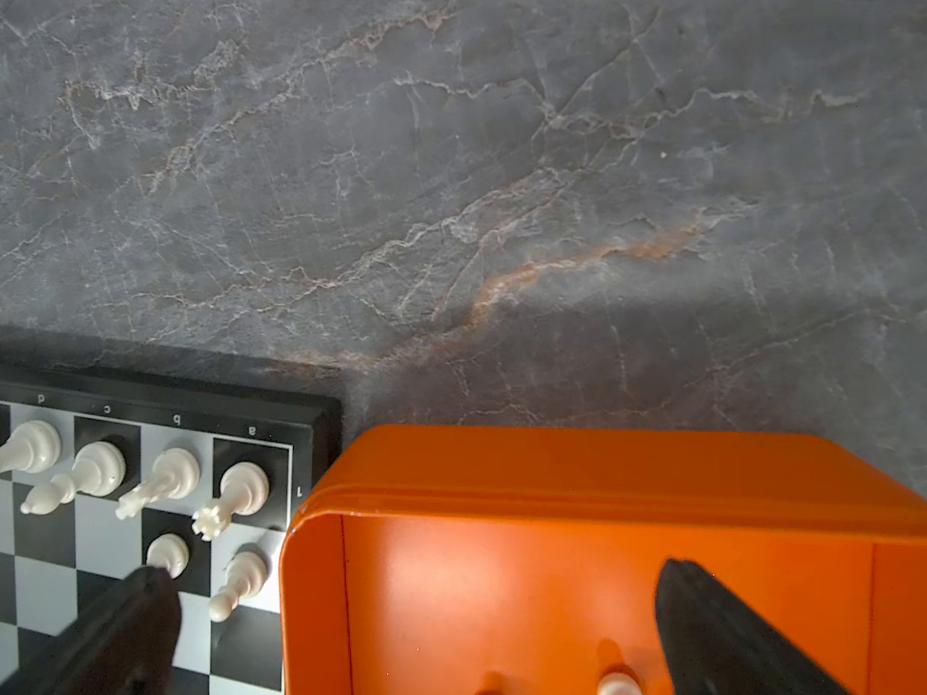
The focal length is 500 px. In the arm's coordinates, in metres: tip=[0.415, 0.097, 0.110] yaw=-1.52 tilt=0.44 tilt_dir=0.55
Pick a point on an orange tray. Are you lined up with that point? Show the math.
Orange tray: at (568, 470)
Going straight down, the gripper lands at: (449, 476)
Offset right in the picture ≈ 0.034 m
Offset up in the picture ≈ -0.001 m
Picture right, in the arm's axes = (cos(yaw), sin(yaw)) = (cos(-1.52), sin(-1.52)) = (0.051, -0.999)
Picture up, in the arm's axes = (-sin(yaw), cos(yaw)) = (0.999, 0.051)
Move = offset right · picture right + offset up · picture up = 0.034 · (0.051, -0.999) + (-0.001) · (0.999, 0.051) = (0.001, -0.034) m
Goal = tip + move = (0.415, 0.097) + (0.001, -0.034) = (0.416, 0.063) m
Distance to move = √(0.001² + (-0.034)²) = 0.034 m
Lined up (within 0.02 m)? 0.034 ≥ 0.02, so no
